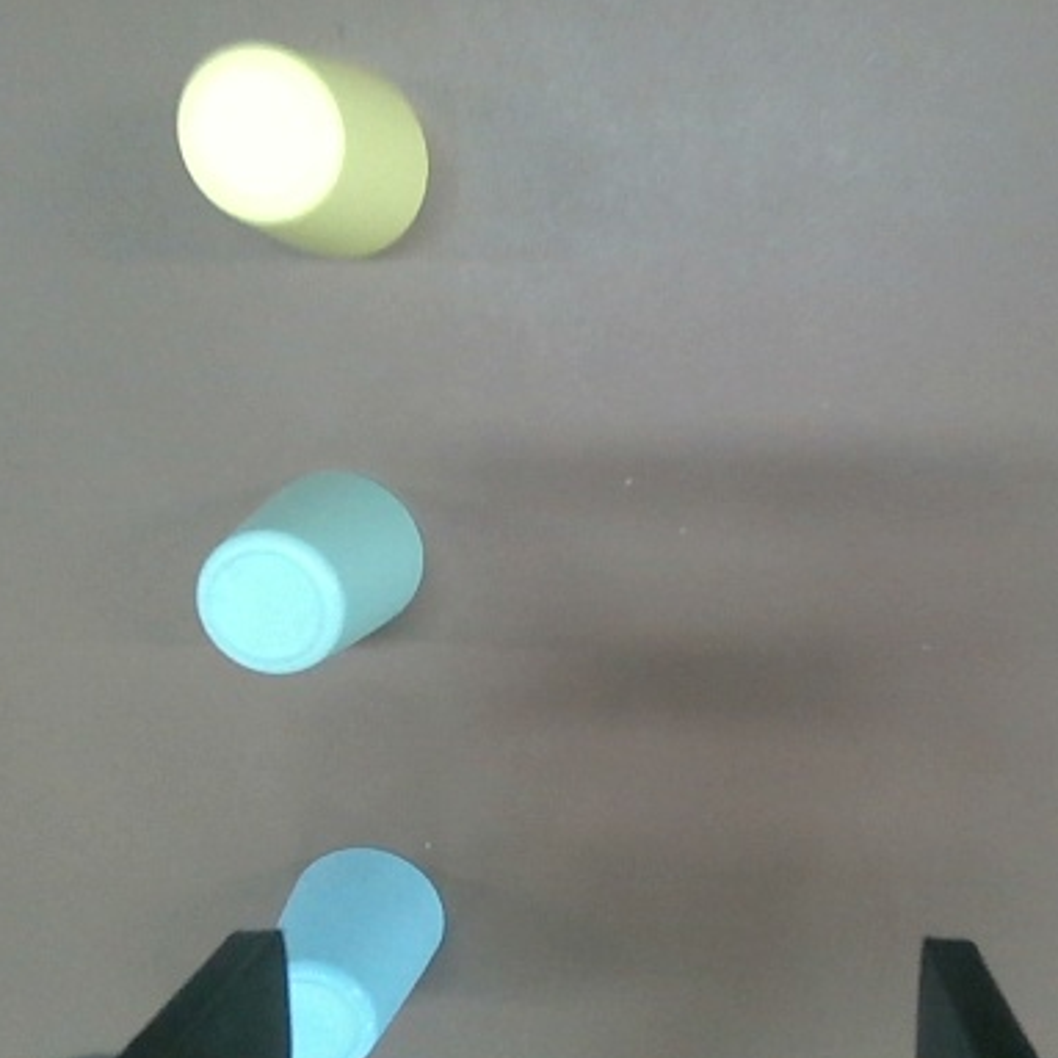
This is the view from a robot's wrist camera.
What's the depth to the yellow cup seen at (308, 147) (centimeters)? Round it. Roughly 35 cm from the viewpoint.
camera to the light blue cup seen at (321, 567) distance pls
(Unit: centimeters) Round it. Approximately 39 cm.
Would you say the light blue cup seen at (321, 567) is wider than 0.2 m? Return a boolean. false
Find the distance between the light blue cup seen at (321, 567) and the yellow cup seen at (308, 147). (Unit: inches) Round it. Somewhere around 6 in.
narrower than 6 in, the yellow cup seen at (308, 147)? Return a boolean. true
